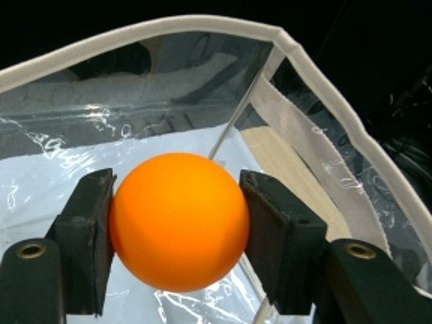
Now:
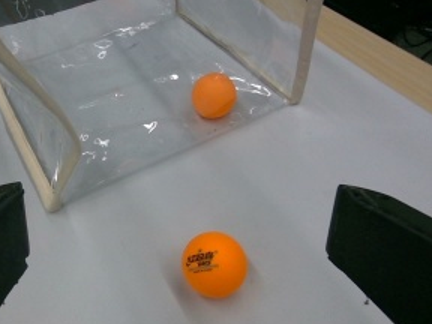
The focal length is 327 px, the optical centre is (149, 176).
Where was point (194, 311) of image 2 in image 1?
out of view
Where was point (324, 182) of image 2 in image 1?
out of view
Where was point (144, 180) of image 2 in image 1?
out of view
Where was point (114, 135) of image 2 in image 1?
out of view
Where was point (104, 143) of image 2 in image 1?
out of view
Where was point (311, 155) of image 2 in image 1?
out of view
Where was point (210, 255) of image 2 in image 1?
out of view
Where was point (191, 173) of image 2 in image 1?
out of view
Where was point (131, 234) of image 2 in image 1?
out of view
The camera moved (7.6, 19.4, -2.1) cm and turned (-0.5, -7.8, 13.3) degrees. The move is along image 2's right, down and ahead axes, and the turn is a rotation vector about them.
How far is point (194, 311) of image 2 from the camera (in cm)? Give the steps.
Match in image 1: out of view, so can't triangulate
Depth by eye ≈ 20.5 cm
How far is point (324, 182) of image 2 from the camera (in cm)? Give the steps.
Match in image 1: out of view, so can't triangulate
Depth by eye ≈ 25.6 cm
